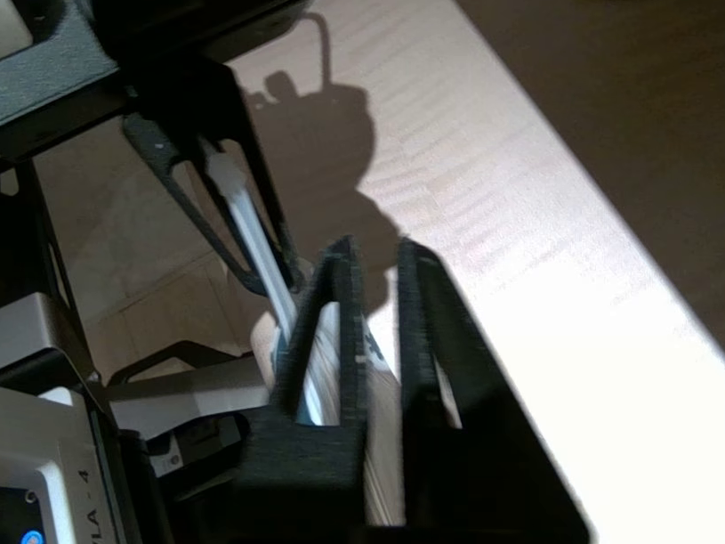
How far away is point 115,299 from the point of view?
1.277m

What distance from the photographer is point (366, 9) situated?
40.6 cm

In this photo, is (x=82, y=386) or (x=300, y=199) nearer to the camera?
(x=300, y=199)

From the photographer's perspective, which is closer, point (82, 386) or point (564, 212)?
point (564, 212)

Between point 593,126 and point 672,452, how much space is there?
0.582ft

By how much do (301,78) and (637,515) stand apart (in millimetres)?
316

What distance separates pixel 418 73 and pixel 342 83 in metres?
0.050

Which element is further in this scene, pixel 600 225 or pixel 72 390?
pixel 72 390

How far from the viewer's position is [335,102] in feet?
1.236

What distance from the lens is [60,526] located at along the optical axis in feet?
1.187

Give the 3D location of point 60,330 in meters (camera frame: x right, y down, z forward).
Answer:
(-0.252, 0.049, 0.464)

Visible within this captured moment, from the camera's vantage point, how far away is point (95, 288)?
1.305 m

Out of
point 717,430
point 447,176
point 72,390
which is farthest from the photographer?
point 72,390

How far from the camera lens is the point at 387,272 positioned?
0.315 meters

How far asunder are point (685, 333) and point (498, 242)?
0.096 metres

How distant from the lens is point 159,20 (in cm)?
17.4

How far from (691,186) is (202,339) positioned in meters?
1.021

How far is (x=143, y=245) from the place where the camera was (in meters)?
1.319

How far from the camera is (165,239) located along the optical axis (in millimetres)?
1310

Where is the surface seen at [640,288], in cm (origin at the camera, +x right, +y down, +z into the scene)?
(13.4, 0.8, 28.6)

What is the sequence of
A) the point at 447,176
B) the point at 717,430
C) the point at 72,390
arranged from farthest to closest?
the point at 72,390
the point at 447,176
the point at 717,430

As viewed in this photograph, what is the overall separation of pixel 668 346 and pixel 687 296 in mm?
27

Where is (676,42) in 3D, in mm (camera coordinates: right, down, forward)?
(183, -135, 345)
